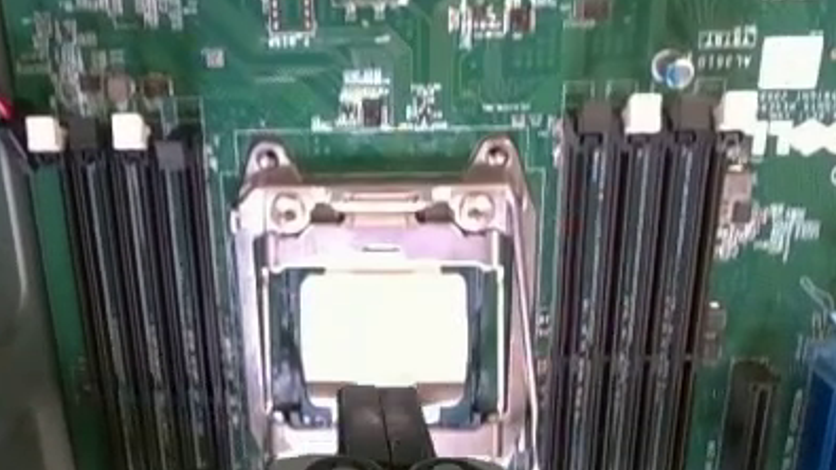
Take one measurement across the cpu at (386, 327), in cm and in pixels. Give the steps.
Real span ≈ 4.2 cm
Edges: (302, 331), (467, 324)
Span in the image = sqrt((467 - 302)^2 + (331 - 324)^2) = 165 px
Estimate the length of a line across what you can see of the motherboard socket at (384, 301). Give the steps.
Real span ≈ 7.6 cm
Edges: (238, 301), (534, 301)
Span in the image = 534 - 238 = 296 px
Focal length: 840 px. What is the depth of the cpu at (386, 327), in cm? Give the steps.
Depth = focal length * real span / span in the image = 840 * 4.2 / 165 = 21.4 cm
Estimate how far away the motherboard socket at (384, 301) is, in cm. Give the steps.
Depth = focal length * real span / span in the image = 840 * 7.6 / 296 = 21.6 cm
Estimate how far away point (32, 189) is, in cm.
21.6
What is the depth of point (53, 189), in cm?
21.5
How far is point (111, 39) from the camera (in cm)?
20.2
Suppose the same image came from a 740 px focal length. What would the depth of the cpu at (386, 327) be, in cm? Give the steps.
Depth = focal length * real span / span in the image = 740 * 4.2 / 165 = 18.8 cm
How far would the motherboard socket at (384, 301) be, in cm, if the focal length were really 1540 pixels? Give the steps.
Depth = focal length * real span / span in the image = 1540 * 7.6 / 296 = 39.5 cm
